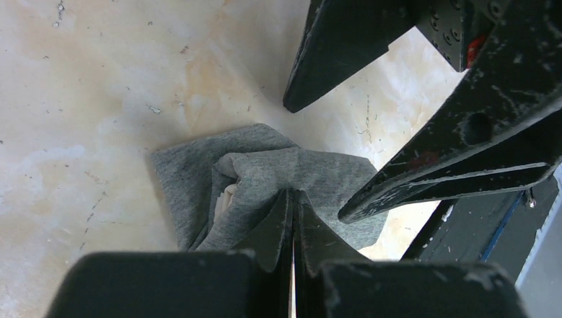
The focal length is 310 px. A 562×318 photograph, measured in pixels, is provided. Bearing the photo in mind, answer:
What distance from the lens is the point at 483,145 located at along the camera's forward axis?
0.254ft

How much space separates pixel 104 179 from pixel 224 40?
88 mm

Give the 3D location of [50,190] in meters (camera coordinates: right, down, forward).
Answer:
(-0.093, 0.013, 0.129)

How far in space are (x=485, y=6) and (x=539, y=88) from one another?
4.9cm

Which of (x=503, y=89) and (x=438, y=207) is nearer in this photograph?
(x=503, y=89)

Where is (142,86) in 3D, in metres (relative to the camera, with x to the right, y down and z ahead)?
(-0.063, -0.033, 0.145)

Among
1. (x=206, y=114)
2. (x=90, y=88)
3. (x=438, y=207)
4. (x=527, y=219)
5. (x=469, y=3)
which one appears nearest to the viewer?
(x=469, y=3)

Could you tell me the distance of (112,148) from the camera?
0.139 m

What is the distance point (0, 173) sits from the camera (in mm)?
122

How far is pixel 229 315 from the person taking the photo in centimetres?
3.0

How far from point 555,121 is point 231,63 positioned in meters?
0.137

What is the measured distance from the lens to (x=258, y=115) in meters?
0.171

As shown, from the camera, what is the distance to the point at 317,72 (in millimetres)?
158

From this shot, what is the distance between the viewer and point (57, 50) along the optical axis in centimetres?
13.0

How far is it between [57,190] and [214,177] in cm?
6.3

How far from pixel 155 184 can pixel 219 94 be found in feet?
0.179

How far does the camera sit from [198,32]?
0.514 ft

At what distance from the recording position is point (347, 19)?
13.7 centimetres

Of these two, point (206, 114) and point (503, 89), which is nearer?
point (503, 89)

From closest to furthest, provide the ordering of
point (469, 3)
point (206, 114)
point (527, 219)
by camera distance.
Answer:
point (469, 3) → point (206, 114) → point (527, 219)

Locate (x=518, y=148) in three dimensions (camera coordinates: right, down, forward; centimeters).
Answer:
(8.1, -0.4, 10.2)

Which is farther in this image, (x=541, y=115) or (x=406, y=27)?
(x=406, y=27)

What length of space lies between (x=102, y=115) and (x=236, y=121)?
6.1cm
